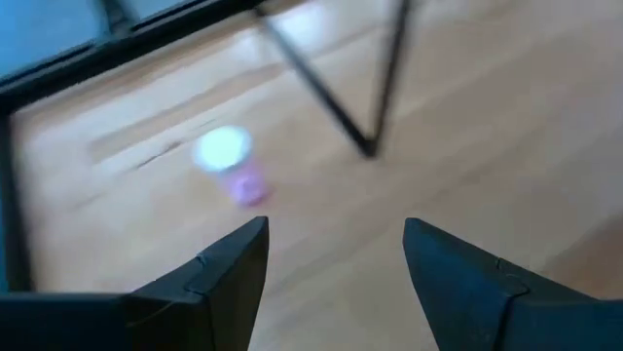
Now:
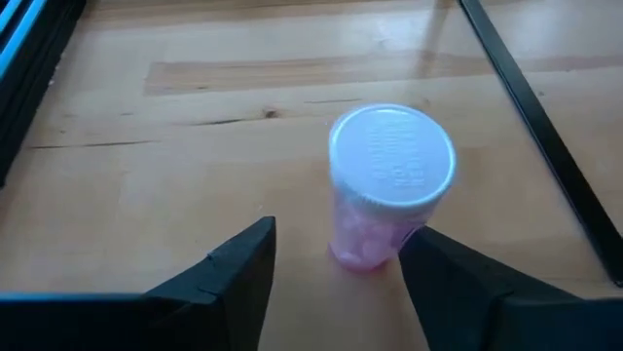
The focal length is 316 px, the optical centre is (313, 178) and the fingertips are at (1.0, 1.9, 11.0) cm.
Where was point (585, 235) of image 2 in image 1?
[350, 139]
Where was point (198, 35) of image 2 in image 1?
[106, 111]
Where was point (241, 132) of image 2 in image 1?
[160, 163]
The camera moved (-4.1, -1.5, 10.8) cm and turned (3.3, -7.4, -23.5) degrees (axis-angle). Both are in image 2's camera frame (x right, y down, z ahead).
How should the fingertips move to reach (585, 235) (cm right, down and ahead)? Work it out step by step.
Same point in image 1: (350, 139)
Lens distortion: small
Without the rotation = (350, 139) rotated by (-3.3, 7.4, 23.5) degrees = (400, 183)
Parallax in x = 400 − 585 = -185 px
Pixels from centre = 400 − 313 = 87 px
Depth = (focal length × move right − pixels from centre × move ahead) / parallax = (316 × (-4.1) − 87 × 10.8) / (-185) = (-1295.6 − 939.6) / (-185) = -2235.2 / (-185) = 12.1 cm
Right of the camera ≈ 10.6 cm
Down from the camera ≈ 2.2 cm
Offset = (right, down, depth) − fingertips = (10.6, 2.2, 12.1) − (1.0, 1.9, 11.0) = (9.6, 0.3, 1.1) cm
Would closing now pinch that exact spot? no
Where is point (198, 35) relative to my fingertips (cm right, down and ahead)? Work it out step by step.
Same point in image 1: (106, 111)
Lens distortion: small
Without the rotation = (106, 111) rotated by (-3.3, 7.4, 23.5) degrees = (198, 70)
Parallax in y = 70 − 35 = 35 px
Pixels from centre = 70 − 178 = -108 px
Depth = (focal length × move down − pixels from centre × move ahead) / parallax = (316 × (-1.5) − (-108) × 10.8) / 35 = (-474 − (-1166.4)) / 35 = 692.4 / 35 = 19.8 cm
Right of the camera = (x − centre x) × depth / focal length = (198 − 313) × 19.8 / 316 = -7.2 cm
Down from the camera = (y − centre y) × depth / focal length = (35 − 178) × 19.8 / 316 = -9.0 cm
Offset = (right, down, depth) − fingertips = (-7.2, -9.0, 19.8) − (1.0, 1.9, 11.0) = (-8.2, -10.9, 8.8) cm
Would closing now pinch that exact spot? no
